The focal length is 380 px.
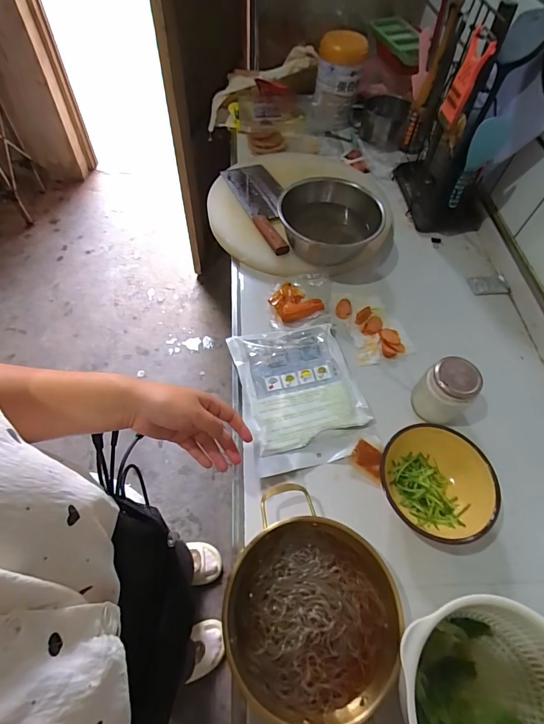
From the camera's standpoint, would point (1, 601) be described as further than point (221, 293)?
No

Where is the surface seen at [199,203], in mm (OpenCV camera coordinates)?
(-326, -709, 1709)

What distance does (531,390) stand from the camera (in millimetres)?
733

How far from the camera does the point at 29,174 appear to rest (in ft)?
6.814

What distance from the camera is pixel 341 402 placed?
670 mm

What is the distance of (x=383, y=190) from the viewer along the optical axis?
42.92 inches

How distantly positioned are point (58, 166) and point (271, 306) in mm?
2051

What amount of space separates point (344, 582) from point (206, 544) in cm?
100.9

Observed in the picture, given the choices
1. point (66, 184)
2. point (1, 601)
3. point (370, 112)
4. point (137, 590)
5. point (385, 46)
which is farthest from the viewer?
point (66, 184)

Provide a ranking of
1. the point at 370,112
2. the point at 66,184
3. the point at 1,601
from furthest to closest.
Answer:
the point at 66,184, the point at 370,112, the point at 1,601

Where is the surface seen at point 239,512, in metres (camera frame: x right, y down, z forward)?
(-0.052, 0.236, 0.599)

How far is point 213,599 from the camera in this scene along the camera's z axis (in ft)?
4.326

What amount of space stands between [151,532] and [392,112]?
131.8cm

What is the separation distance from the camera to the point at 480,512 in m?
0.567

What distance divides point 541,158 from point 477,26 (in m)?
0.281

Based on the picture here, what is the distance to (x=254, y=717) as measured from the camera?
17.26 inches

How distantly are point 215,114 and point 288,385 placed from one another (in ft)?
3.341

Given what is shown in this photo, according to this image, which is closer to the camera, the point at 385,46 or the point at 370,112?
the point at 385,46

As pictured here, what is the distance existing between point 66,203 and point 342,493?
241.0 cm

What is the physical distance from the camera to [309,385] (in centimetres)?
69.3

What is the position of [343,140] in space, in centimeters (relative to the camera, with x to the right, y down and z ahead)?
(23.2, -72.0, 123.6)

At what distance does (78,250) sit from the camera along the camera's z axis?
82.66 inches

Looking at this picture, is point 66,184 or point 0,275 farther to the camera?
point 66,184
